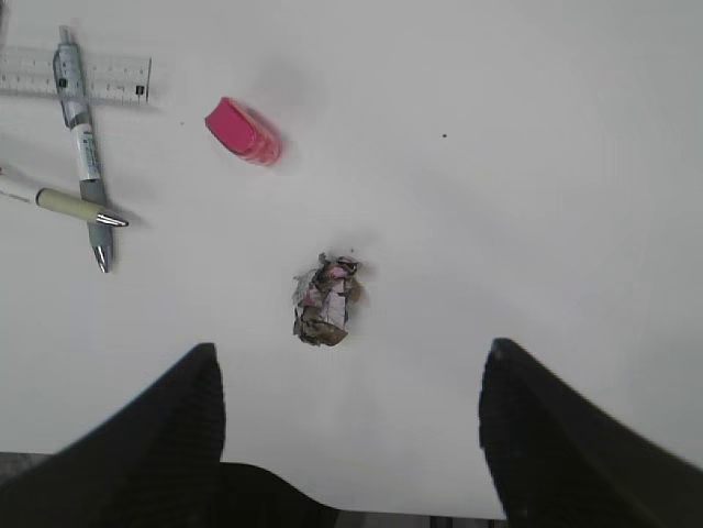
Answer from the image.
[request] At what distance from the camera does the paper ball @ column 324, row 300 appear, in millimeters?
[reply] 287 mm
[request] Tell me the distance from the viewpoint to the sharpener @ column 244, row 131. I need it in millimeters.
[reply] 276 mm
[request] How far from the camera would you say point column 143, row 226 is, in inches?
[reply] 12.8 in
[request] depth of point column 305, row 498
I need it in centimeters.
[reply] 31.6 cm
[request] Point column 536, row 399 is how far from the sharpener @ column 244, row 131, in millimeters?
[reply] 221 mm
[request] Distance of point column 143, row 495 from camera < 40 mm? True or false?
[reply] false
